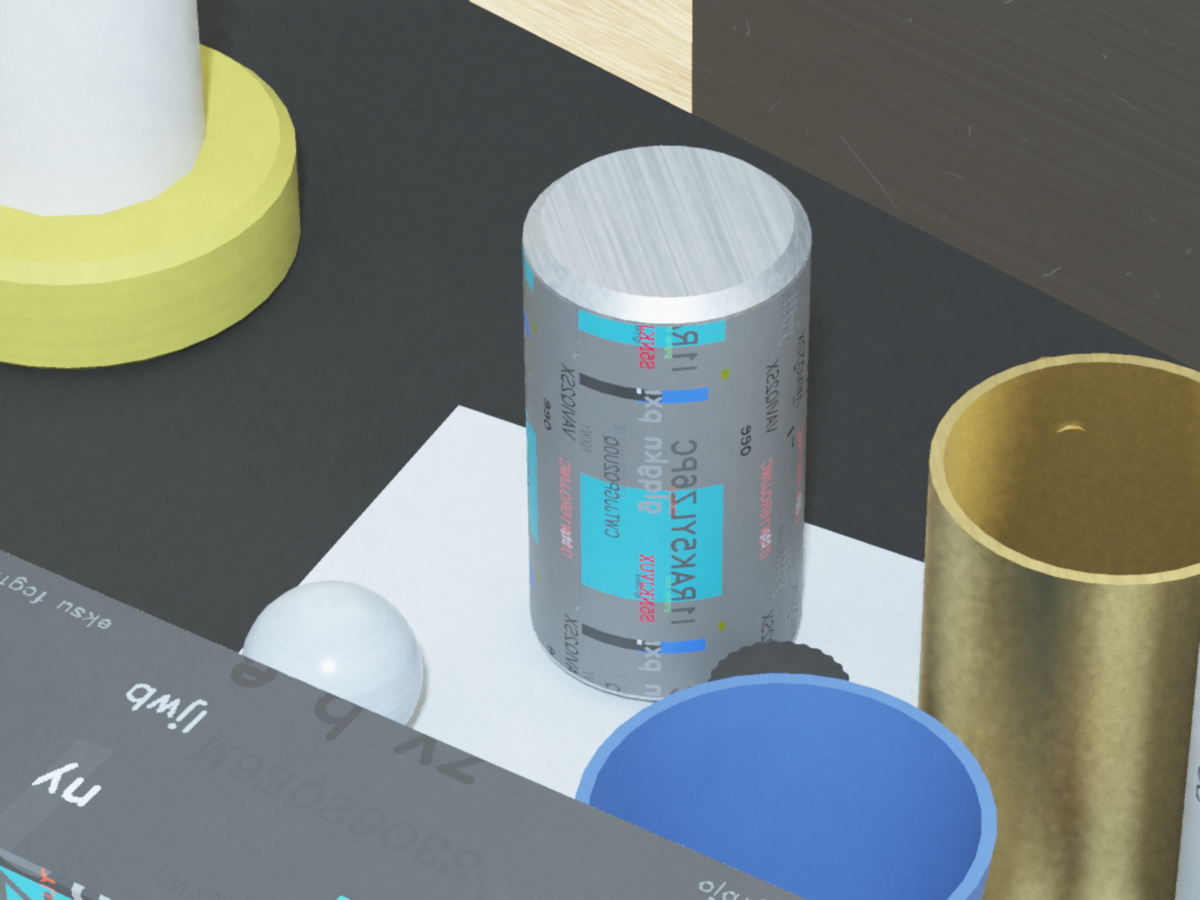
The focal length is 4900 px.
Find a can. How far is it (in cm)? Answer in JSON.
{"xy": [664, 415], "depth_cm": 111.0}
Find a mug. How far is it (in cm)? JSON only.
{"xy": [1067, 643], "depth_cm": 104.3}
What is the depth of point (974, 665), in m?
1.063
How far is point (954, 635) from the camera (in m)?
1.065
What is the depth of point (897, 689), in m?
1.175
